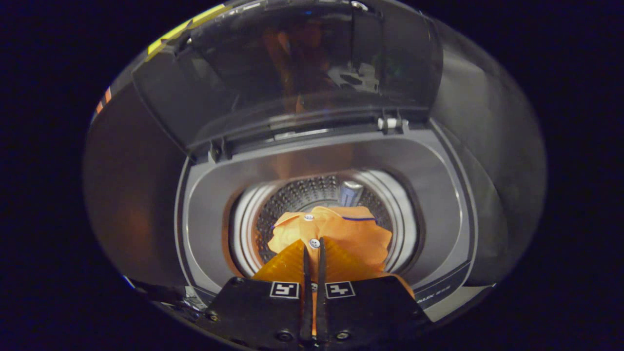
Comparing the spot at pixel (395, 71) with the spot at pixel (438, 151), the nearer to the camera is the spot at pixel (395, 71).
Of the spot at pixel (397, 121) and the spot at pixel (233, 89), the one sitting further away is the spot at pixel (397, 121).
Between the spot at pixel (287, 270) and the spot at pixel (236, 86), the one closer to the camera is the spot at pixel (287, 270).
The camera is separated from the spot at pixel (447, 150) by 136 millimetres.
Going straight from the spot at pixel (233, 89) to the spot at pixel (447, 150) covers 253 millimetres.
